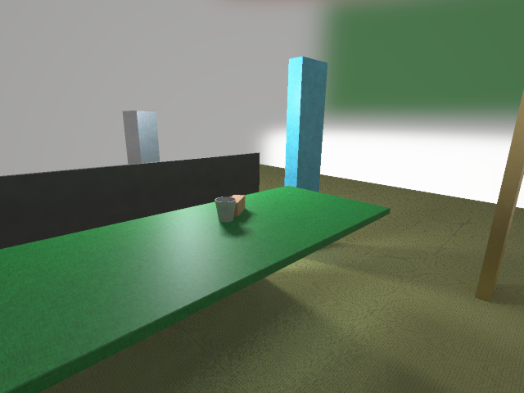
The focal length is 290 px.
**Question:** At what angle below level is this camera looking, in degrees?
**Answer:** 15°

